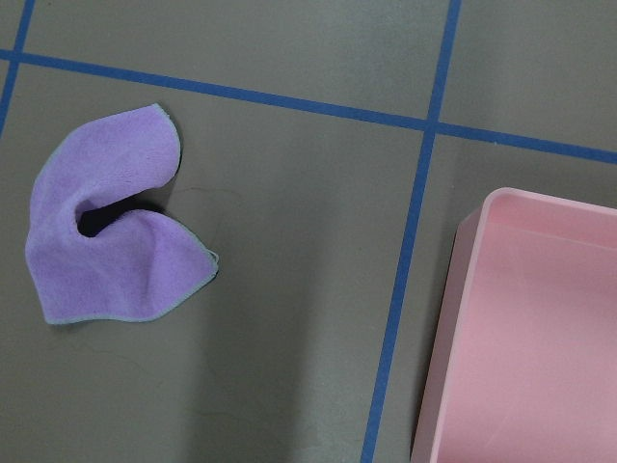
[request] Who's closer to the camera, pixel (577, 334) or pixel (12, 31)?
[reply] Pixel (577, 334)
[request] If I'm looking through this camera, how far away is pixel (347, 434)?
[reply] 38.3 centimetres
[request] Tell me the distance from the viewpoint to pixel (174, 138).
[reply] 40.6 centimetres
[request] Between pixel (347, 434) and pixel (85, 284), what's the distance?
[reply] 26.5 centimetres
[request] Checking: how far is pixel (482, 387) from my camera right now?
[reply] 37.4 centimetres
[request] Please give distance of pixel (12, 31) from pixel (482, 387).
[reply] 54.9 centimetres
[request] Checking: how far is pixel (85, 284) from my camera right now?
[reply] 39.6 centimetres
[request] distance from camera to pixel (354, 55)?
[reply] 40.4 centimetres
